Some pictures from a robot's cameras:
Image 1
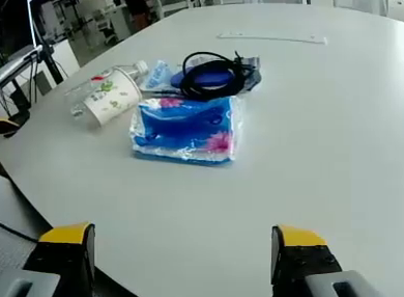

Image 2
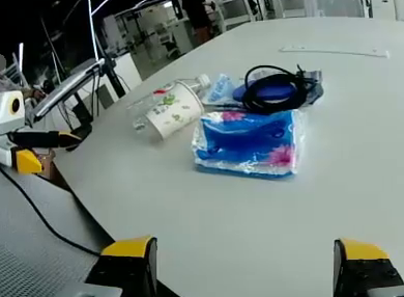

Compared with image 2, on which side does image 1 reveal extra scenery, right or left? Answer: right
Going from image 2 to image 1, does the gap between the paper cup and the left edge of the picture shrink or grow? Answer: shrink
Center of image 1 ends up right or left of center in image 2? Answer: right
